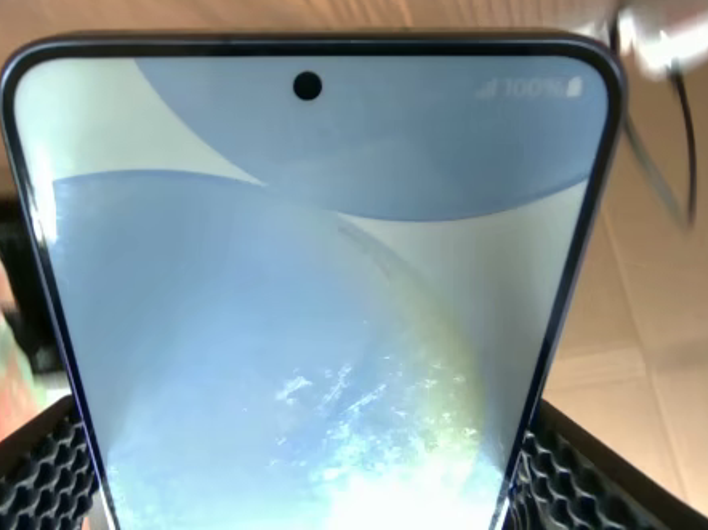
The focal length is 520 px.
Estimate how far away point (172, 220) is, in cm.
7.0
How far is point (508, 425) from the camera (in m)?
0.09
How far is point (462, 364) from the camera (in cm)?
8.0
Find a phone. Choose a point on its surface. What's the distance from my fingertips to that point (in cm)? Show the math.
Where the fingertips would meet: pixel (283, 427), depth ≈ 9.5 cm
Phone: pixel (309, 199), depth ≈ 6.8 cm
Forward = object depth − fingertip depth = 6.8 − 9.5 = -2.7 cm
Right of the fingertips ≈ 0.4 cm
Down from the fingertips ≈ -3.9 cm
Total distance = √(forward² + right² + down²) = √((-2.7)² + 0.4² + (-3.9)²) = 4.8 cm
